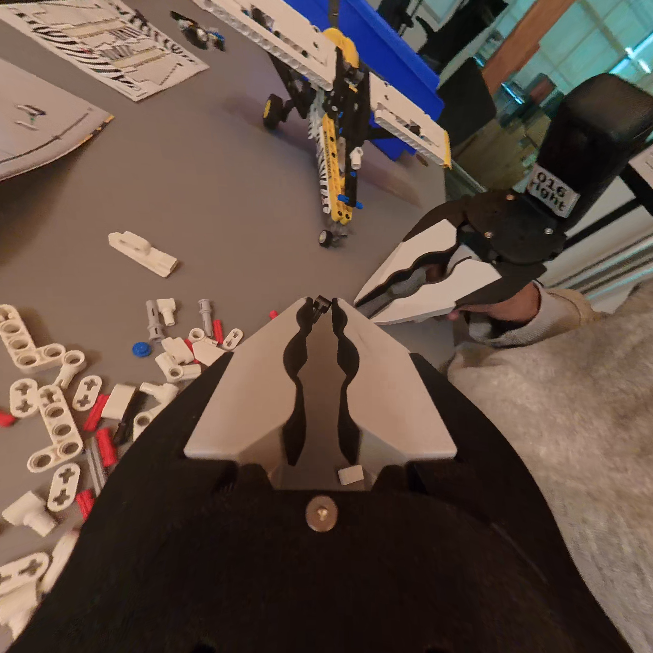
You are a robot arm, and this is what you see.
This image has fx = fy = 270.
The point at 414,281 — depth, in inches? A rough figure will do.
~10in.
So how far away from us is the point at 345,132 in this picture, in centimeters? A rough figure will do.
~23cm.
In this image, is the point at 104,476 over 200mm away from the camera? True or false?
False.
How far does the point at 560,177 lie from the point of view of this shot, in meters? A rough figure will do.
~0.18m.
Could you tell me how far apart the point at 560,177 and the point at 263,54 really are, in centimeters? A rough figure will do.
~45cm.
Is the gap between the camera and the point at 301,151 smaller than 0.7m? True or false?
True.
